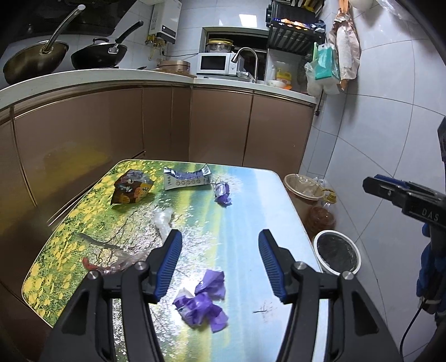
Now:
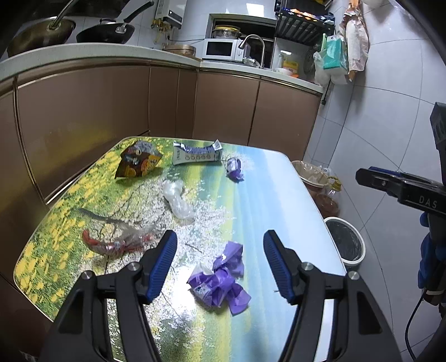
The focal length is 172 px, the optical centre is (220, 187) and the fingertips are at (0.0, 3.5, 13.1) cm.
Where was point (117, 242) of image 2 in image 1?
[113, 267]
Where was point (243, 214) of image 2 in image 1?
[228, 239]
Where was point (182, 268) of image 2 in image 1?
[170, 290]
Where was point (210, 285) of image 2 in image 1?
[190, 307]
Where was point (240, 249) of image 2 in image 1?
[221, 275]
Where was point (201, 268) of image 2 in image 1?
[184, 292]
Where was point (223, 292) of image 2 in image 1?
[200, 314]
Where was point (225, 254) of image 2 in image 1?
[204, 281]
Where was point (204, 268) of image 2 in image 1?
[187, 291]
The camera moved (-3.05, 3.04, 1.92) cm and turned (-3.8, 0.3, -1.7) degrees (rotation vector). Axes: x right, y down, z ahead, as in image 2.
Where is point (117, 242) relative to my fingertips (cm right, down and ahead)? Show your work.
In image 1: (113, 267)
Lens distortion: too large to triangulate
Depth ≈ 19.4 cm
Right of the camera ≈ -14.0 cm
Down from the camera ≈ 7.5 cm
Offset = (right, down, depth) - fingertips = (-14.0, 7.5, 19.4) - (0.0, 3.5, 13.1) = (-14.0, 4.0, 6.3) cm
Would the fingertips close on that exact spot? no
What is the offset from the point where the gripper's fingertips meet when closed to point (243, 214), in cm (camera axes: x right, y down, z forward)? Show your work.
In image 1: (228, 239)
Lens distortion: small
With the camera's turn undone = (228, 239) rotated by (3.8, -0.3, 1.7) degrees = (226, 227)
Disparity in x = 226 - 243 = -17 px
Pixels from centre = 226 - 220 = 6 px
Depth = (focal length * move right - pixels from centre * move ahead) / disparity = (172 * (-3.05) - 6 * 1.92) / (-17) = (-524.6 - 11.52) / (-17) = -536.12 / (-17) = 31.5 cm
Right of the camera = (x - centre x) * depth / focal length = (243 - 220) * 31.5 / 172 = 4.2 cm
Down from the camera = (y - centre y) * depth / focal length = (214 - 187) * 31.5 / 172 = 4.9 cm
Offset = (right, down, depth) - fingertips = (4.2, 4.9, 31.5) - (0.0, 3.5, 13.1) = (4.2, 1.4, 18.4) cm
Would the fingertips close on that exact spot? no
